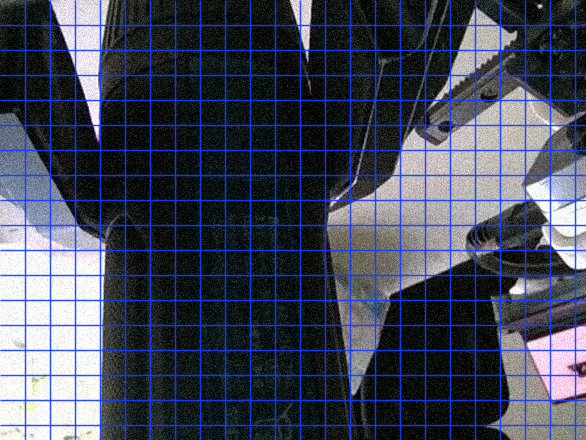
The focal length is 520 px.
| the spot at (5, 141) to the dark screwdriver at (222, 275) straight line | 1.2 in. |
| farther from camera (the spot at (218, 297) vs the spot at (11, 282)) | The spot at (11, 282). |
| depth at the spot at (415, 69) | 2.5 in. |
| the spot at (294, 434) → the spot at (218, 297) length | 0.8 in. |
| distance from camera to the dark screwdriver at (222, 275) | 2.7 in. |
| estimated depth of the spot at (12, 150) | 2.4 in. |
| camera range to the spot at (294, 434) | 2.5 in. |
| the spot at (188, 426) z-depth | 2.4 in. |
